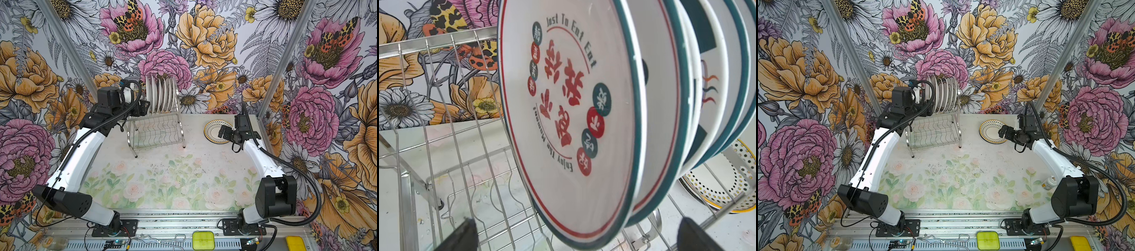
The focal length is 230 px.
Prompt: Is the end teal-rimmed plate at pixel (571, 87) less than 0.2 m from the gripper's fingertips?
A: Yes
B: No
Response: A

